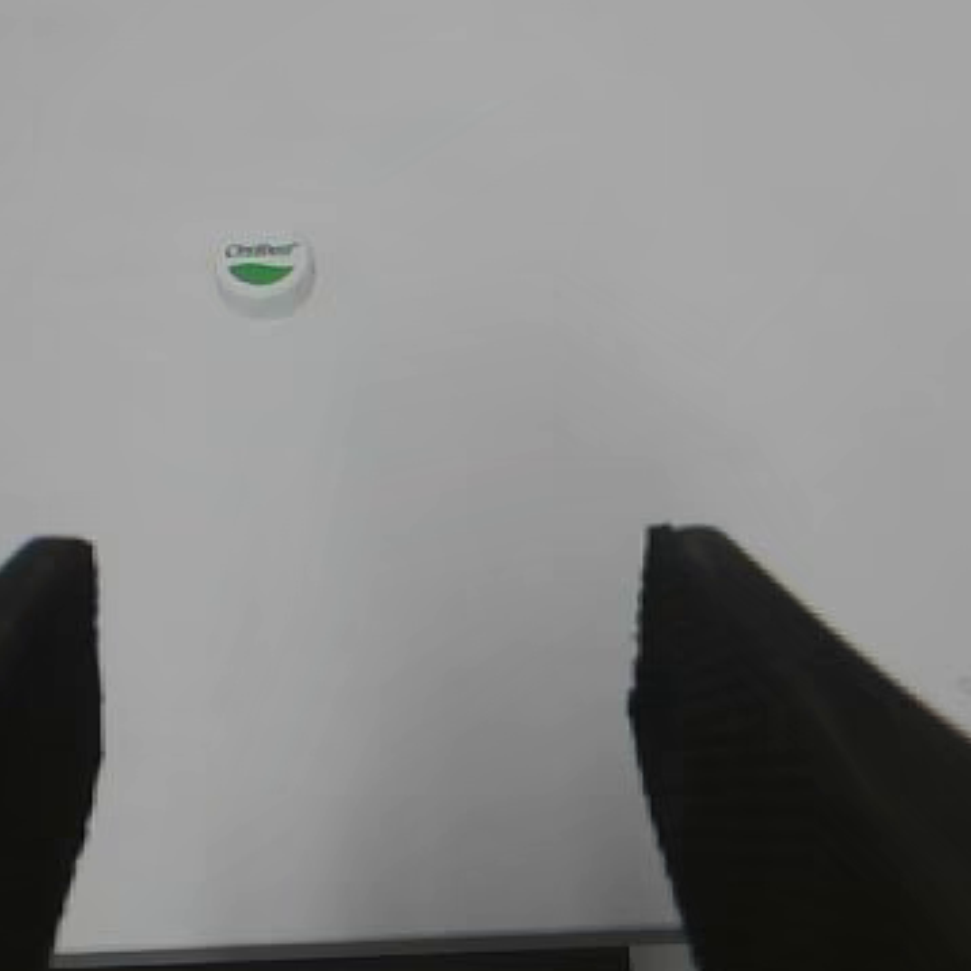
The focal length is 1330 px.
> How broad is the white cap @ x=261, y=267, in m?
0.031
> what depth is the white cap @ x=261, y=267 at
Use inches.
17.4
